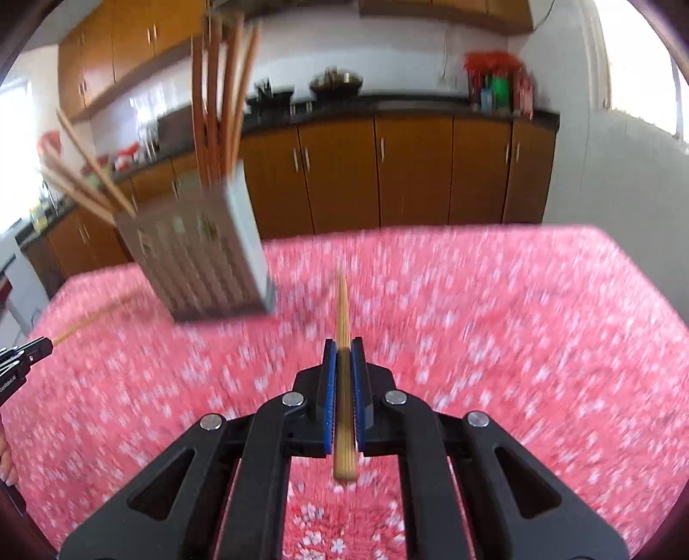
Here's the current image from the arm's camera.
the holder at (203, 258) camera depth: 222 mm
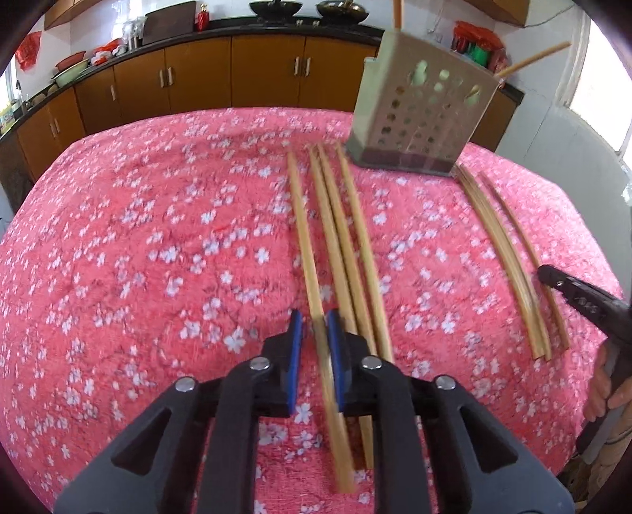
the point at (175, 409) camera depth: 52 mm
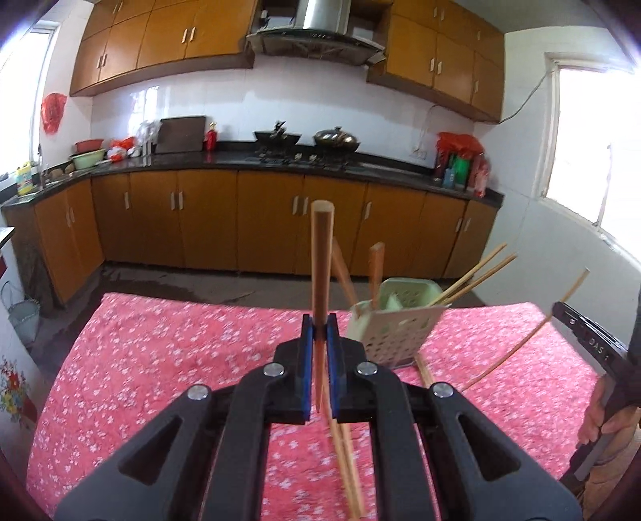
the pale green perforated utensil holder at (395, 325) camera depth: 308 mm
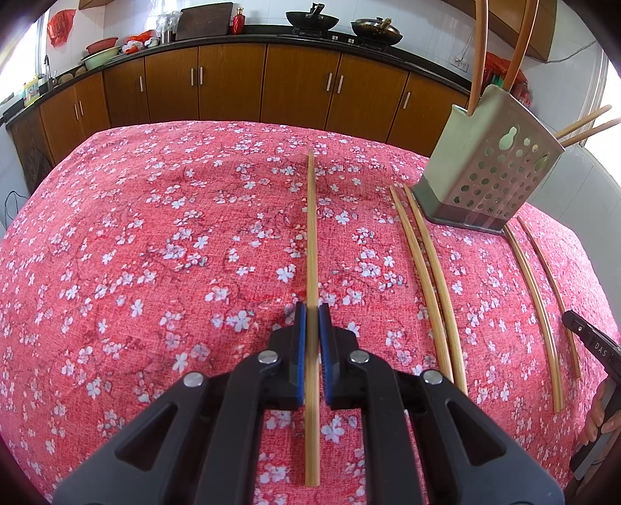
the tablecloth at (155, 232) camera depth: 145 mm
